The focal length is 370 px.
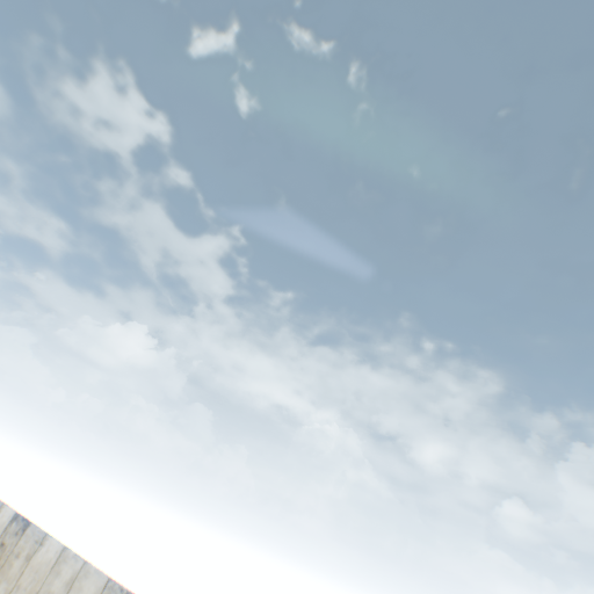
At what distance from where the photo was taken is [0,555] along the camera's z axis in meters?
11.0

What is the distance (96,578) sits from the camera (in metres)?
8.83

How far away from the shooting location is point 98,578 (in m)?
8.81

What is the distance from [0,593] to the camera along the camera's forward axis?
32.7ft

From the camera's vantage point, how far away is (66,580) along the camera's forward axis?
30.2ft

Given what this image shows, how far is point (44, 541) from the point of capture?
10.5 meters
